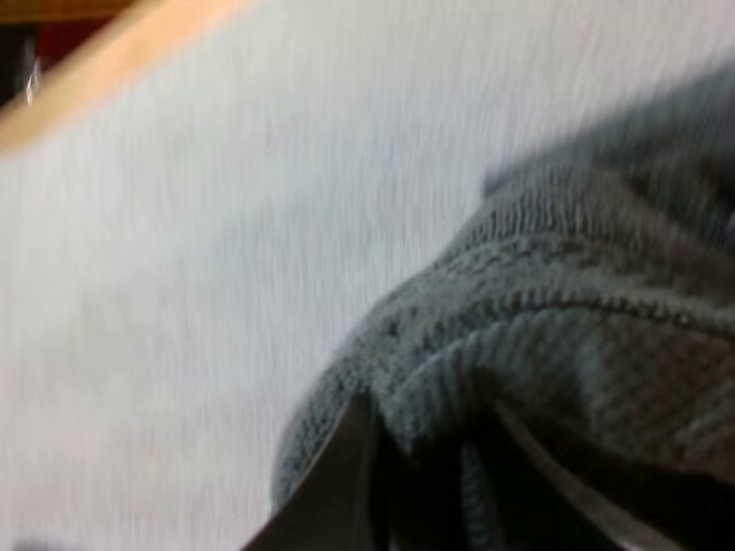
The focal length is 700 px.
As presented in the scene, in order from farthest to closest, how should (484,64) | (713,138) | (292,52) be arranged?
(292,52)
(484,64)
(713,138)

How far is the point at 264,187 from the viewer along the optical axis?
41.3 centimetres

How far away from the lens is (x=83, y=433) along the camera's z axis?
495 millimetres

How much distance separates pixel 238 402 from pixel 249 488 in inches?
1.89

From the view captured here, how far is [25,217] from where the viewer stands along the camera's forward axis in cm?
59.8

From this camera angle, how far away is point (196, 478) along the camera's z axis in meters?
0.412

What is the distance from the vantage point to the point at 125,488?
1.490 feet

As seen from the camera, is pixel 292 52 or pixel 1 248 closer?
pixel 292 52

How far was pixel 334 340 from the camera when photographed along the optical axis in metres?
0.362

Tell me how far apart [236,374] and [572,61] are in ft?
0.801

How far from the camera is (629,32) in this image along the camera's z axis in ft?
0.940

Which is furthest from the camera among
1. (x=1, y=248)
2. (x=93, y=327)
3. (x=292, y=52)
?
(x=1, y=248)

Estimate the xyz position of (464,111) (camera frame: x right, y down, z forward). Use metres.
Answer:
(0.042, -0.083, 0.332)

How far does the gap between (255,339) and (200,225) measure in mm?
94

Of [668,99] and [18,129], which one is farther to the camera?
[18,129]

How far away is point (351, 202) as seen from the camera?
1.207ft

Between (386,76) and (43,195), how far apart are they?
0.359 m

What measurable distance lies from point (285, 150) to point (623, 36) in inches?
7.66

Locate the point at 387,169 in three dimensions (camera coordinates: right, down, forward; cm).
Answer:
(0.6, -6.0, 35.6)

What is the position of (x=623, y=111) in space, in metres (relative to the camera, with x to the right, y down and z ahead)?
(0.100, -0.070, 0.284)

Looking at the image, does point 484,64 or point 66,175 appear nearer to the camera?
point 484,64

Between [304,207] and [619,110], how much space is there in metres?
0.175

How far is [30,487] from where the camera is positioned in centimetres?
52.8
